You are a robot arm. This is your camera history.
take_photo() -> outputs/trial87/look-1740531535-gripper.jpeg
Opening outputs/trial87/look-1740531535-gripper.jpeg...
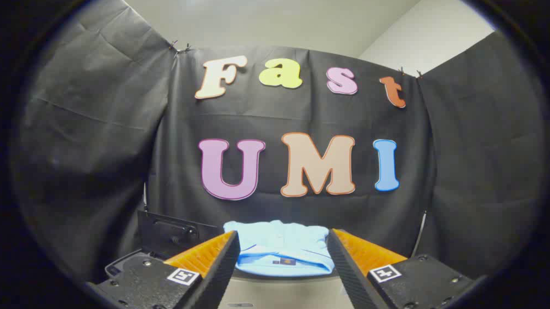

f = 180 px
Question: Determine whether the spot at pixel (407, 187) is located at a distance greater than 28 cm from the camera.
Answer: yes

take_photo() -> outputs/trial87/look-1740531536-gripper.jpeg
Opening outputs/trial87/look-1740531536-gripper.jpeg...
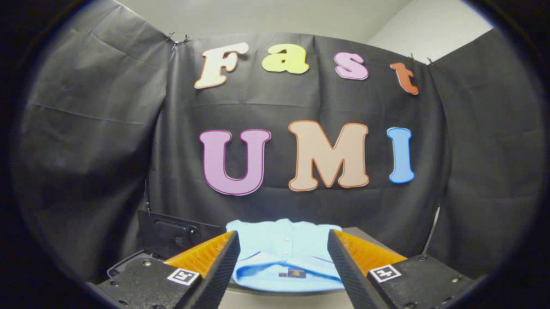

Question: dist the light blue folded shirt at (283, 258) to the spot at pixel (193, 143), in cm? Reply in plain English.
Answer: Roughly 60.5 cm.

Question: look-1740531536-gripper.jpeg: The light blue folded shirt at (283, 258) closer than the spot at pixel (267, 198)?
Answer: yes

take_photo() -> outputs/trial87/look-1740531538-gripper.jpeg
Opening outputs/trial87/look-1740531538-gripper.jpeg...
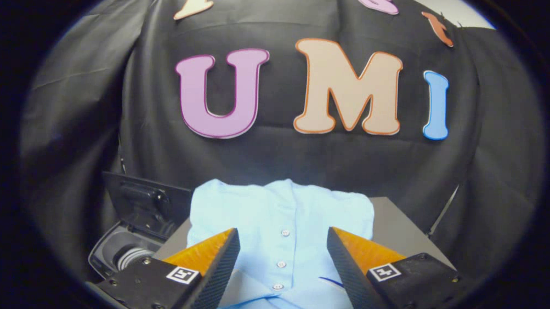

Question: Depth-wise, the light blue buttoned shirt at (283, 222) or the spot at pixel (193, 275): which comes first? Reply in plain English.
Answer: The spot at pixel (193, 275) is in front.

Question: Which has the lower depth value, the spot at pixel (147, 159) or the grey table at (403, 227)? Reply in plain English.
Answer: The grey table at (403, 227) is nearer.

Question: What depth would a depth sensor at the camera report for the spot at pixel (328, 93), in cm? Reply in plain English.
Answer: The spot at pixel (328, 93) sits about 40.4 cm away.

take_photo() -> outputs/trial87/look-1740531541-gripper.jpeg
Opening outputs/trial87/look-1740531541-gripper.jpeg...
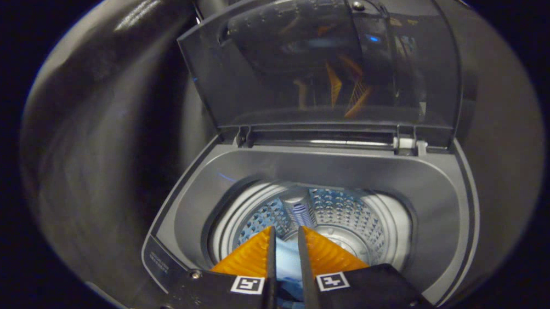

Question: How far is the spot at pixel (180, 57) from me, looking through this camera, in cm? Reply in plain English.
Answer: It's roughly 30.6 cm from the lens.

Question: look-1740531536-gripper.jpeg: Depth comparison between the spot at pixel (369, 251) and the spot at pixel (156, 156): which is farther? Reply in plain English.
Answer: That would be the spot at pixel (156, 156).

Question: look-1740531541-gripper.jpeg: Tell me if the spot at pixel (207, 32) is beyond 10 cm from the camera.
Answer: yes

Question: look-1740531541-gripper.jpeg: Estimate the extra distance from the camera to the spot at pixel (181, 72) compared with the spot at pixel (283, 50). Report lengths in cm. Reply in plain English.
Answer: Around 8.9 cm, I think.

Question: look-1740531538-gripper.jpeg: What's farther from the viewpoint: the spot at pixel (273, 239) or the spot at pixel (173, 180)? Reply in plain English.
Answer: The more distant is the spot at pixel (173, 180).

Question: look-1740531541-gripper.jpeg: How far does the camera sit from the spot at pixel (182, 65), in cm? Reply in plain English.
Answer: Roughly 31.8 cm.

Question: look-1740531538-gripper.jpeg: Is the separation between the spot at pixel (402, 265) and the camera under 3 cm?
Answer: no

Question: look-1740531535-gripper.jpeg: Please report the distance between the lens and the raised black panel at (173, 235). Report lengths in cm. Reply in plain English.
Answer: That's 45.1 cm.

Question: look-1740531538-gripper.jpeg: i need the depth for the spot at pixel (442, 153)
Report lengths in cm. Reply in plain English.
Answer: 41.8 cm, roughly.

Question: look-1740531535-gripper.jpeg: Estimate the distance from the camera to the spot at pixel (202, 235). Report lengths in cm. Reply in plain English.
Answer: About 46.9 cm.

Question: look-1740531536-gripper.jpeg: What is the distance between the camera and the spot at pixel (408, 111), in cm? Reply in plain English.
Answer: About 67.1 cm.

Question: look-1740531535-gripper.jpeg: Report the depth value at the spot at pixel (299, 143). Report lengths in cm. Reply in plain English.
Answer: About 71.3 cm.

